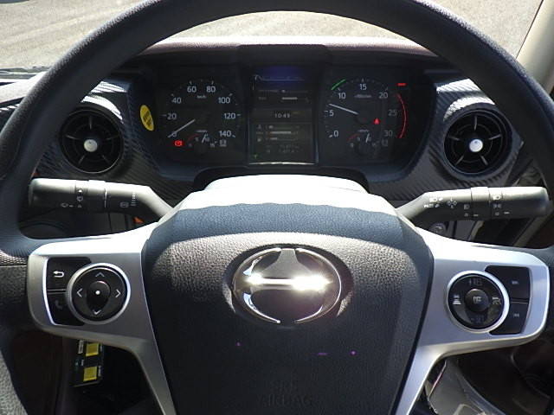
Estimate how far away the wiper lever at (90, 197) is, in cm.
37.3
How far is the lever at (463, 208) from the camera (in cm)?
37.4
